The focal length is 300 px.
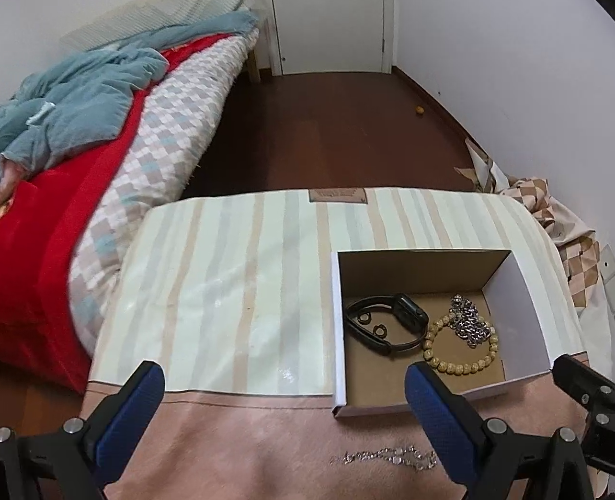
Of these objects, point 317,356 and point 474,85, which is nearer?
point 317,356

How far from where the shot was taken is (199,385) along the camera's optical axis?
22.5 centimetres

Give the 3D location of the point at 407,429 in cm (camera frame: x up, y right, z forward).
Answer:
(-14.4, 8.6, 19.9)

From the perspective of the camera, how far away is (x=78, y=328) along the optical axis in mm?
266

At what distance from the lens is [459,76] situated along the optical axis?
114.4 centimetres

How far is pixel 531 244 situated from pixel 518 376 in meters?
0.198

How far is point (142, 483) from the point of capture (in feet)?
0.523

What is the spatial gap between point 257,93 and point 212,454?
76.75 inches

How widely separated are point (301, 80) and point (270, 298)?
2008 millimetres

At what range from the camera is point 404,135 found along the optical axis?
4.302 ft

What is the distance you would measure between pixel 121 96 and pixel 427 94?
1.662 meters

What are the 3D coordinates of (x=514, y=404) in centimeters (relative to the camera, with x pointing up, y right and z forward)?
(-13.8, 20.3, 19.9)

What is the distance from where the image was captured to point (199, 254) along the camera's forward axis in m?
0.318

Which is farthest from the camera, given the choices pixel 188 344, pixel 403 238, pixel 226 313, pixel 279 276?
pixel 403 238

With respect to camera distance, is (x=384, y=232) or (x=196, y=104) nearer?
(x=384, y=232)

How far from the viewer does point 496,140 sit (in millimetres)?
1000

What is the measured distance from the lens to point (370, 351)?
0.797 ft

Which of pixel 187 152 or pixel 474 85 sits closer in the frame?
pixel 187 152

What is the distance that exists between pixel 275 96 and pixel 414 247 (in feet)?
5.545

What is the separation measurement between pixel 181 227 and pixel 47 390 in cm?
83.7

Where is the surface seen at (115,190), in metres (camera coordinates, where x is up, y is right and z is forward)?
(0.096, -0.284, 0.366)

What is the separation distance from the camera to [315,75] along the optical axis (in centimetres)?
191.6

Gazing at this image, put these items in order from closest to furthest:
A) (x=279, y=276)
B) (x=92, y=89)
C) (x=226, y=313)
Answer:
(x=226, y=313) < (x=279, y=276) < (x=92, y=89)
